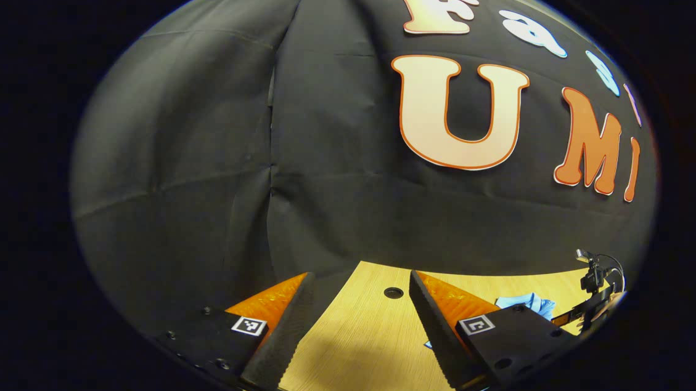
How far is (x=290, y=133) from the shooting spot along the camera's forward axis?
1.491ft

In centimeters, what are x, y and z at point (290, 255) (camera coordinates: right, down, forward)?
(-17.4, 20.3, 54.5)

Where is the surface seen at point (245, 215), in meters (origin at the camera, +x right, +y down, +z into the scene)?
(-0.250, 0.056, 0.431)

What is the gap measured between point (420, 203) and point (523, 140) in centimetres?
34.4

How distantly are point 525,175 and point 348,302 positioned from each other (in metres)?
0.595

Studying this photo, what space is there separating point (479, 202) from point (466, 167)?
4.49 inches

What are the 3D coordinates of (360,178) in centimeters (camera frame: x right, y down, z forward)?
(3.5, -5.2, 53.7)

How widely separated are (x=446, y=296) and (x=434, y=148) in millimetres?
417

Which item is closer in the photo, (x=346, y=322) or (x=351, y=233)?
(x=346, y=322)

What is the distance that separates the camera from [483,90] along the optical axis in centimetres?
31.7

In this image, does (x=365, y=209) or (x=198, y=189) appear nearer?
(x=198, y=189)

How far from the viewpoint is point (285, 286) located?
12.2 cm

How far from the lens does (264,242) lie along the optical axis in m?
0.498

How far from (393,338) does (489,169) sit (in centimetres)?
50.4

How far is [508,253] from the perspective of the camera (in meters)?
0.448

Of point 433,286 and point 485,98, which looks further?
point 485,98

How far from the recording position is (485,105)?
1.087 ft

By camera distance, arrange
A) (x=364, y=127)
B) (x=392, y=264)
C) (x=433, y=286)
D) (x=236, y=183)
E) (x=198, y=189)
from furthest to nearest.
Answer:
(x=392, y=264) > (x=364, y=127) > (x=236, y=183) > (x=198, y=189) > (x=433, y=286)

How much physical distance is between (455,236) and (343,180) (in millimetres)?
369

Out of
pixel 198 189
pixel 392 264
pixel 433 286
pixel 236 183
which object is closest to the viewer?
pixel 433 286

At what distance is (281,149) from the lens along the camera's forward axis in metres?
0.464

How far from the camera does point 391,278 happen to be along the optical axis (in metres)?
0.555

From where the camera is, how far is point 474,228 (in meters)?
0.461
